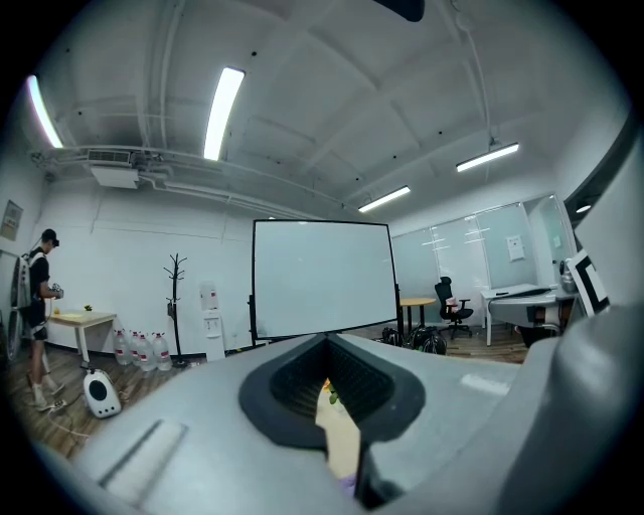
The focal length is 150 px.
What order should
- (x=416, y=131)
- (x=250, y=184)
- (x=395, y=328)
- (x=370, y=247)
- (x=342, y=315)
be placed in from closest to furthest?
(x=342, y=315), (x=370, y=247), (x=416, y=131), (x=250, y=184), (x=395, y=328)

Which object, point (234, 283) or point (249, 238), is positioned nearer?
point (234, 283)

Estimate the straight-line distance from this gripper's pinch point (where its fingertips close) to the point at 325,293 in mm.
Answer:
1038

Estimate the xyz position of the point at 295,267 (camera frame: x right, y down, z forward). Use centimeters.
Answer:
(-21.0, 5.0, 110.8)

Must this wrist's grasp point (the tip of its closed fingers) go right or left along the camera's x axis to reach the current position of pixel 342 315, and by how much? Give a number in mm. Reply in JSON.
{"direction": "right", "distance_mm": 137}

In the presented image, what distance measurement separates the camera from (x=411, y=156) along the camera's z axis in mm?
2494

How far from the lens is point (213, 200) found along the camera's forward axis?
8.224 feet

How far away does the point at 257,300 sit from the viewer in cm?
100.0

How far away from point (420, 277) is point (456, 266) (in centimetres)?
88.1

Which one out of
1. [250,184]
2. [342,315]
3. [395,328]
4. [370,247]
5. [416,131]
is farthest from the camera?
[395,328]

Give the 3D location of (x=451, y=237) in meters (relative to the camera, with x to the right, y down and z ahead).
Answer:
(2.876, -0.510, 2.823)

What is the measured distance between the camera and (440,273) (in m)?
2.97

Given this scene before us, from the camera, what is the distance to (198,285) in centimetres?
207.3

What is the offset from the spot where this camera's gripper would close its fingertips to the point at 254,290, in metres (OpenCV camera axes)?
(-0.500, 0.158, 0.898)

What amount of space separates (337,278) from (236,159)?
3111 millimetres

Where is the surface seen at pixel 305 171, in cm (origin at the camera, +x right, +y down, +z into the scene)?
(-40.4, -195.7, 304.5)

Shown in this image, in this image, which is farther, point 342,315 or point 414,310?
point 414,310

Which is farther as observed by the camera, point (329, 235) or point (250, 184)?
point (250, 184)

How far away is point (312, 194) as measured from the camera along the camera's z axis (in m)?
3.71

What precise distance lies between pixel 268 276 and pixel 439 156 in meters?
3.93

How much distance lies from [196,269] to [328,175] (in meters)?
3.37

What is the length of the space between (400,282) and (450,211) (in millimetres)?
2113

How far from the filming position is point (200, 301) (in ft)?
6.59

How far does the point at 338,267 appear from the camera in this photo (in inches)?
46.82

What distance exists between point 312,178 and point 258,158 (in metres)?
1.35

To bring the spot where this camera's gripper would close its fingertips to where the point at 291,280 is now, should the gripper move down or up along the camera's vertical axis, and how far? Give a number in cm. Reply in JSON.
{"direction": "down", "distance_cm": 9.1}

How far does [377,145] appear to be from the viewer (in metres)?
2.47
